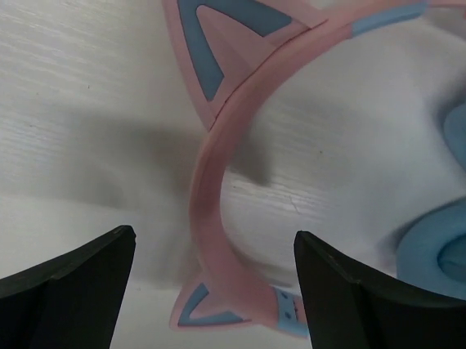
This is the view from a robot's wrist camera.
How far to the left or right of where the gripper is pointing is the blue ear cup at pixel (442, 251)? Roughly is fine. Right: 13 cm.
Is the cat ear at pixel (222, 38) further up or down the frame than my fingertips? Up.
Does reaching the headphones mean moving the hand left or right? Right.
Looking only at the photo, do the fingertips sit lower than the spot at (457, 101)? Yes.
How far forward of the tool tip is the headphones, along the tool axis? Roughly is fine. Approximately 3 cm.
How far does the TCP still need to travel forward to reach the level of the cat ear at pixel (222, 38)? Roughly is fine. Approximately 3 cm.
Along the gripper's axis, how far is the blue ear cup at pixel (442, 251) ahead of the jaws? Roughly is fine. Approximately 1 cm.
